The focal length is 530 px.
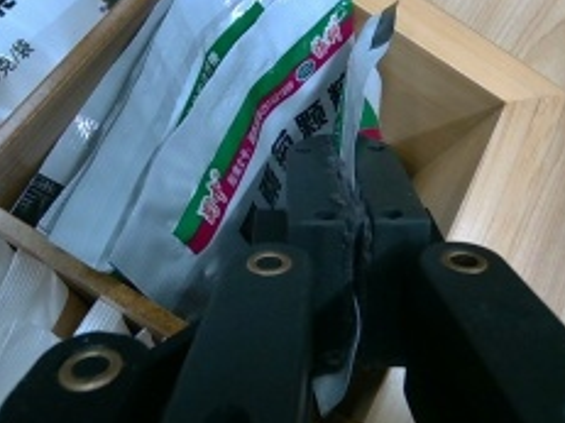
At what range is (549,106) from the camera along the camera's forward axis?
10.5 cm

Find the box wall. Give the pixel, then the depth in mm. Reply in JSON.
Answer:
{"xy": [465, 72], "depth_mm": 103}

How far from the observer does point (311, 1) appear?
98 mm

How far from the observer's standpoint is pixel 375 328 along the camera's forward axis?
0.07 m

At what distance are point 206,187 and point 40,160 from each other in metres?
0.03

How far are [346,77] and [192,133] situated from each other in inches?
1.15

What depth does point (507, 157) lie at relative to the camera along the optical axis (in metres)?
0.10

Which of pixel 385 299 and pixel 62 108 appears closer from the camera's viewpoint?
pixel 385 299

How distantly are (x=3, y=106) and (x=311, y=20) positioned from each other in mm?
57

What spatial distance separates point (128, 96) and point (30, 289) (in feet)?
0.11

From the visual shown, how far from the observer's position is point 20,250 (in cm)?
7.7

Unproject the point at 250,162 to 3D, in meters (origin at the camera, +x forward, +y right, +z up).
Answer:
(0.095, -0.006, 0.009)

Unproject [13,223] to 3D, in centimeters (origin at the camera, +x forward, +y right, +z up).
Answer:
(7.7, -3.8, -0.2)

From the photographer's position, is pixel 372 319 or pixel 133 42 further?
pixel 133 42

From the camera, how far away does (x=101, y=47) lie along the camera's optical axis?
0.299 ft

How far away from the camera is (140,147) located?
86mm

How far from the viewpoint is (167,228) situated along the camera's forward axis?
3.25 inches

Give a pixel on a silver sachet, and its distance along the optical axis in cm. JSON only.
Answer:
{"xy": [270, 121], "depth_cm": 9.8}
